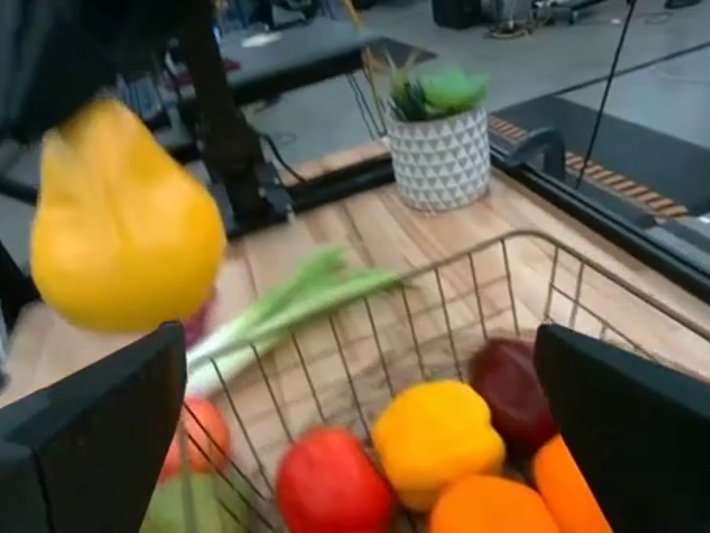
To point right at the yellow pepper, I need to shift 2.6 in to the right and 6.4 in down.
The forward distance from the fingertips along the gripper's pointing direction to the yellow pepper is 6.5 in.
